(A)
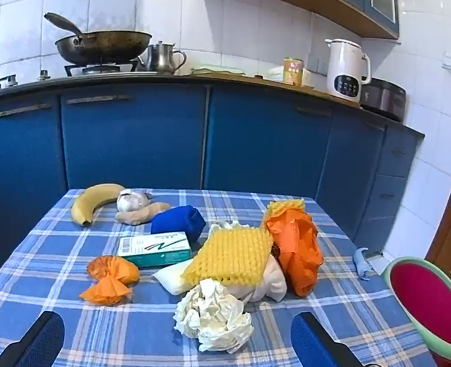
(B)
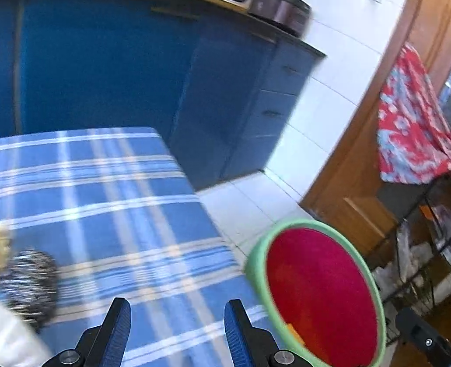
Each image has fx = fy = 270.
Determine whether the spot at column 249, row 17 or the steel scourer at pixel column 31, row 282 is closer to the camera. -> the steel scourer at pixel column 31, row 282
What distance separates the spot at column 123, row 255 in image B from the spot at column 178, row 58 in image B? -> 24.5 inches
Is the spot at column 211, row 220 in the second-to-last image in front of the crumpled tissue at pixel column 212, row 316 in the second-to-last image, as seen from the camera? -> no
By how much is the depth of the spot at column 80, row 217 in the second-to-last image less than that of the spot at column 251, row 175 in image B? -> 45.5 inches
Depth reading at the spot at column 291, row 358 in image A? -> 8.3 inches
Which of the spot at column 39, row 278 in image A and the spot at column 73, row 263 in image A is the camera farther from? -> the spot at column 73, row 263 in image A
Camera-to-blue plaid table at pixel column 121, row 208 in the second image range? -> 10.3 inches
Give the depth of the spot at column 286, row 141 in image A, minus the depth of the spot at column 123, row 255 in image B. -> 25.2 inches
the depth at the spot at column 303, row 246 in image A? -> 12.2 inches
